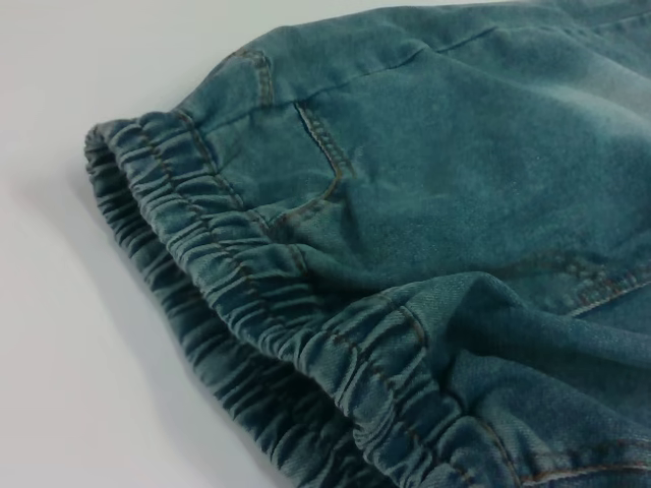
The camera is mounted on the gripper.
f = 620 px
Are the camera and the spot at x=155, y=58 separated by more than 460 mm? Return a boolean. False
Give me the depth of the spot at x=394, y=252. Approx. 263 mm
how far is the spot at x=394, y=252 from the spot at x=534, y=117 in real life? Approx. 133 mm
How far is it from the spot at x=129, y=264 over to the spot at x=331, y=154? Approx. 110 mm
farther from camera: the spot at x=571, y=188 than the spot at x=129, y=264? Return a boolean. True
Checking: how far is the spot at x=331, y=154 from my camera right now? Approx. 302 mm
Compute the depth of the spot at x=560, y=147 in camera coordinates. Approx. 324 mm
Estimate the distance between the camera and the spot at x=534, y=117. Approx. 337 mm
